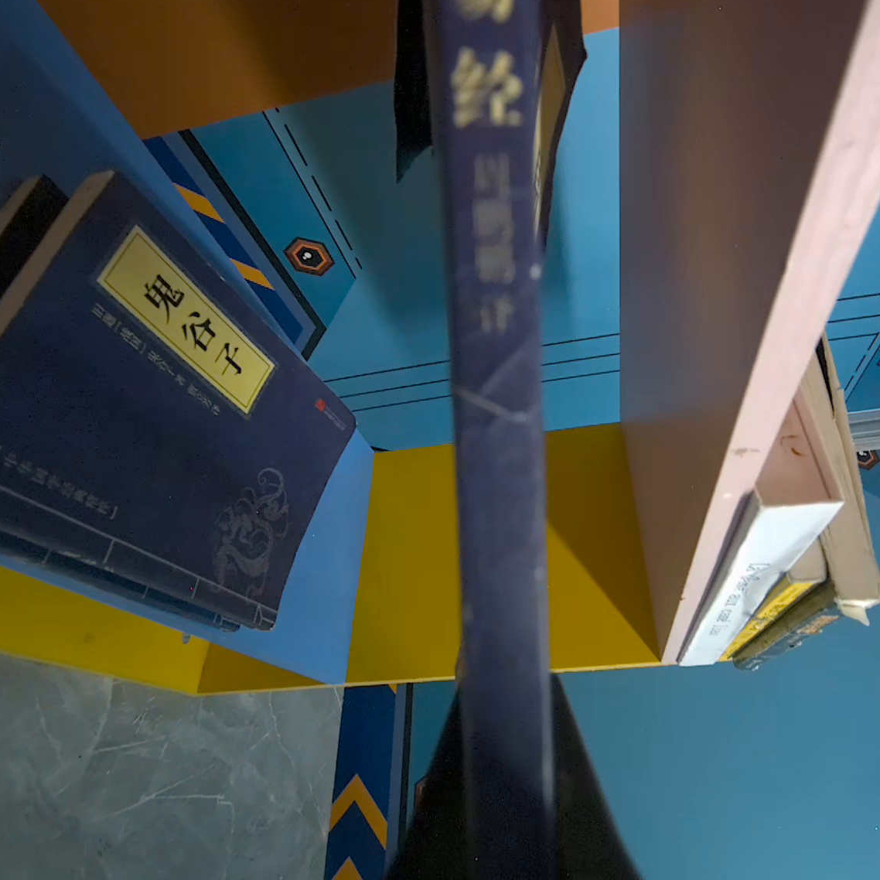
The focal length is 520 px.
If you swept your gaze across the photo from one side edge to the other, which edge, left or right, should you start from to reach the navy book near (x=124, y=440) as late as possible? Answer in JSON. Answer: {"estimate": "right"}
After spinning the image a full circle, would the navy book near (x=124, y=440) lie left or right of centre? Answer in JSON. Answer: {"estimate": "left"}
